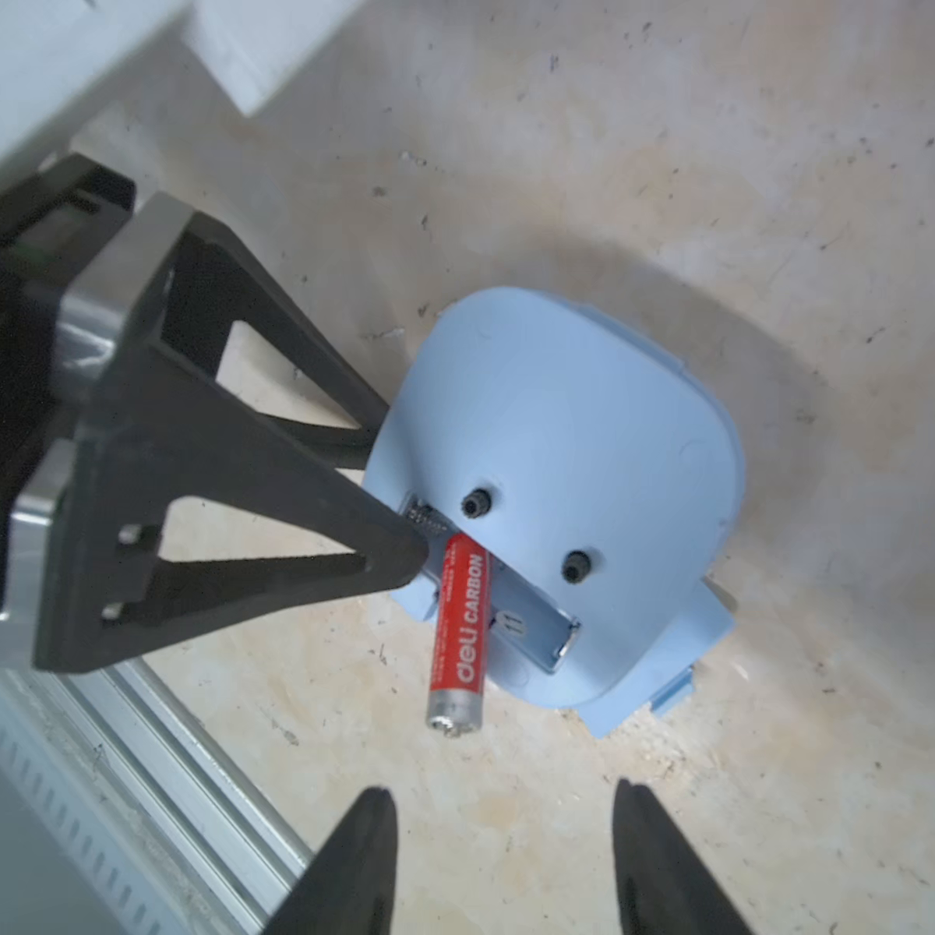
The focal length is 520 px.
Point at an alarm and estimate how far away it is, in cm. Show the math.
Pixel: (560, 419)
Edges: (385, 418), (705, 578)
Size in the image = √((705 - 385)² + (578 - 418)²) = 358 px
Real size ≈ 9.0 cm
Depth = focal length × real size / size in the image = 520 × 9.0 / 358 = 13.1 cm
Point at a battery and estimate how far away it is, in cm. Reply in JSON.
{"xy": [461, 632], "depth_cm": 12.9}
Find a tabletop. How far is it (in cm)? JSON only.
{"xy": [901, 242], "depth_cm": 12.8}
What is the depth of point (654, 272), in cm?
14.8
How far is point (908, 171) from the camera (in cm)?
12.5
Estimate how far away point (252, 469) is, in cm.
9.8
